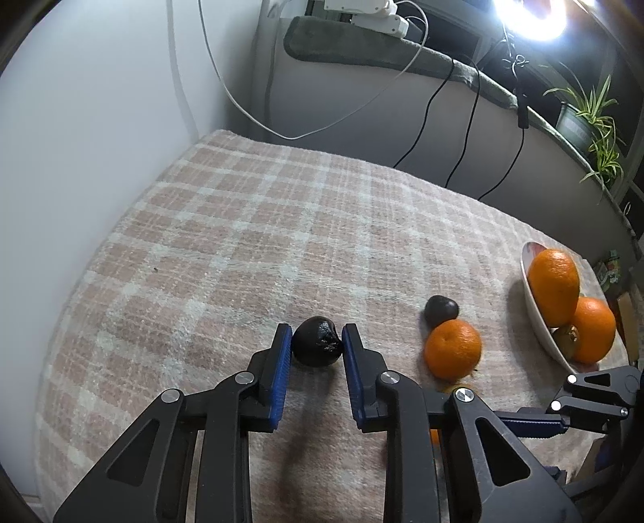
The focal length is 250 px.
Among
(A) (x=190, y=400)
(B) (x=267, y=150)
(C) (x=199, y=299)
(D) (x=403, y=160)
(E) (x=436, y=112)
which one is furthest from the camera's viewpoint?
(D) (x=403, y=160)

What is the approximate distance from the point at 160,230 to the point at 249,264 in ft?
0.27

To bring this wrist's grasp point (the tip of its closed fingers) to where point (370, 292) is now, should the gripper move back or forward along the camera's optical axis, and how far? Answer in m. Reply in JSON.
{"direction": "forward", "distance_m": 0.034}

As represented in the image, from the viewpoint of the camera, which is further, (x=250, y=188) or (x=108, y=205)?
(x=250, y=188)

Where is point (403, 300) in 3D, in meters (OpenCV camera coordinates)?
(0.060, 0.023, 0.165)

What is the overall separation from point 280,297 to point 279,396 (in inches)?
2.99

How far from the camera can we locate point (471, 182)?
0.41 meters

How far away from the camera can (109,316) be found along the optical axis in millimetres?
110

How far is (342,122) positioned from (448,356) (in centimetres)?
40.6

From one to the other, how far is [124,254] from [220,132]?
22.0 cm

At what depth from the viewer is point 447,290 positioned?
0.18 metres

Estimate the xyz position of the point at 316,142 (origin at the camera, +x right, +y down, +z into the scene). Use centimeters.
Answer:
(-0.2, -23.2, 41.9)

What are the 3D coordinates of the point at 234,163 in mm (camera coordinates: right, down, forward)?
(-88, -111, 238)

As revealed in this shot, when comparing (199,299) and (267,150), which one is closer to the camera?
(199,299)

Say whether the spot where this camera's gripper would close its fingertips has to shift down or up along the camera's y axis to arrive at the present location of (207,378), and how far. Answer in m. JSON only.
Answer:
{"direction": "down", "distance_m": 0.021}

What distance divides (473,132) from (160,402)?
0.52m

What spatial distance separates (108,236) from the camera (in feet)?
0.49

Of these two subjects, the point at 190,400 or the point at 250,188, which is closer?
the point at 190,400

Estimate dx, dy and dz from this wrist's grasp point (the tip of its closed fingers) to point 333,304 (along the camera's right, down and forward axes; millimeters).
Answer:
(10, -12, 22)

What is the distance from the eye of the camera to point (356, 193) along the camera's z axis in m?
0.24

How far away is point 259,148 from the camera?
10.51 inches

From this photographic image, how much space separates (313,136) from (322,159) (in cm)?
17.7

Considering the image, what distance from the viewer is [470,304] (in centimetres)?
17.4

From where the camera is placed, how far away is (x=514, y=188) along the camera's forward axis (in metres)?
0.39

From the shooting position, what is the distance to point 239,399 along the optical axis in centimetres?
6.9

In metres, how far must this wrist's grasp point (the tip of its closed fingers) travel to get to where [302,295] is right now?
0.03

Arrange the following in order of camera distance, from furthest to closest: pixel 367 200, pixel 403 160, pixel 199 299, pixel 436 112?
pixel 403 160, pixel 436 112, pixel 367 200, pixel 199 299
